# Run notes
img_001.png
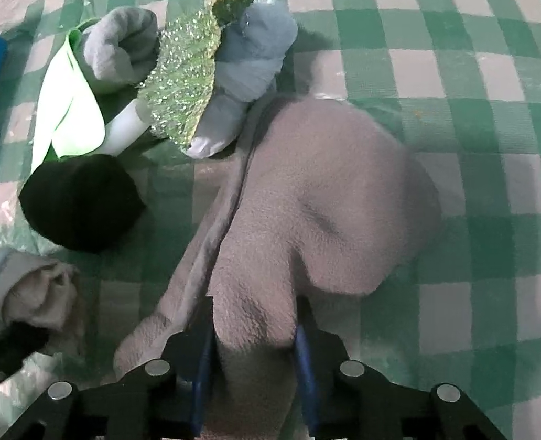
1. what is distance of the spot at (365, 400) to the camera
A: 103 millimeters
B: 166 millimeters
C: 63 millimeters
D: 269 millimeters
C
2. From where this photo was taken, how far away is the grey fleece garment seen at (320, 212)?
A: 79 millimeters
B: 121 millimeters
B
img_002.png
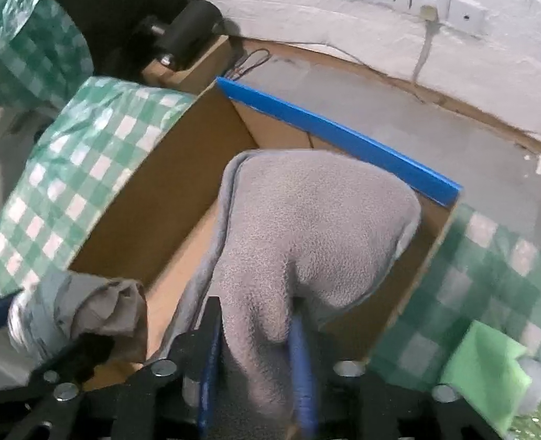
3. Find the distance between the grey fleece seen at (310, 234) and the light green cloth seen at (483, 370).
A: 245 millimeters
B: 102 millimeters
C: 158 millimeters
A
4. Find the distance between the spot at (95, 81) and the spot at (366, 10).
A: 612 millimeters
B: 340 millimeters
A
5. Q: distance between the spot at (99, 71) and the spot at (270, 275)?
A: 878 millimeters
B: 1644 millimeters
A
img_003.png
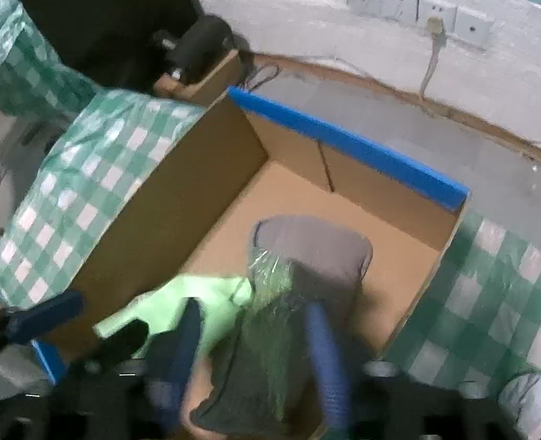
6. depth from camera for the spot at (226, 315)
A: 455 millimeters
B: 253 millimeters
B
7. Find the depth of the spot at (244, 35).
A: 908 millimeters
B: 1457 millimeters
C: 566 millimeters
A
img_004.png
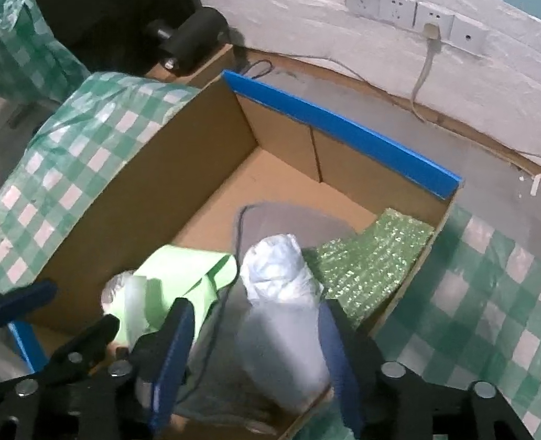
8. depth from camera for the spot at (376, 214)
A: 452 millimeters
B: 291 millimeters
B
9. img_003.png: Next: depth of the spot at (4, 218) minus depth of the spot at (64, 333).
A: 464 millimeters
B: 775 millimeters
B
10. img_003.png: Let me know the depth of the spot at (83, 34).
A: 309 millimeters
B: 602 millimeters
B
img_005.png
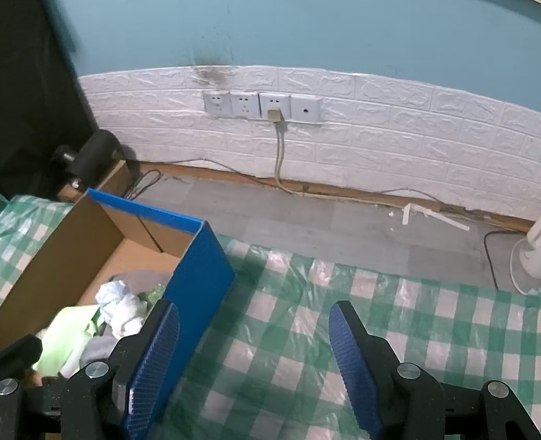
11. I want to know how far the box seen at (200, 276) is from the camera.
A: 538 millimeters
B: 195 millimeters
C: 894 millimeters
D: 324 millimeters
D
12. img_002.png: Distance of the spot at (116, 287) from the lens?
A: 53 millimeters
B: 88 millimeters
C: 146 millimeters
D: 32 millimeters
C
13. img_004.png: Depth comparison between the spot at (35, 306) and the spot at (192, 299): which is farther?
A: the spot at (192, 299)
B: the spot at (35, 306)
A
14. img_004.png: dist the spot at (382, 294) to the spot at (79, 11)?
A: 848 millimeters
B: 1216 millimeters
A
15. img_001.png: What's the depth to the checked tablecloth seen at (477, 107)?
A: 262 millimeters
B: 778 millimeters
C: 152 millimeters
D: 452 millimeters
C
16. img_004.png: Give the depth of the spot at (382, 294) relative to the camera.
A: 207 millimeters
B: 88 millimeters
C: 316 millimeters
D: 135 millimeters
A
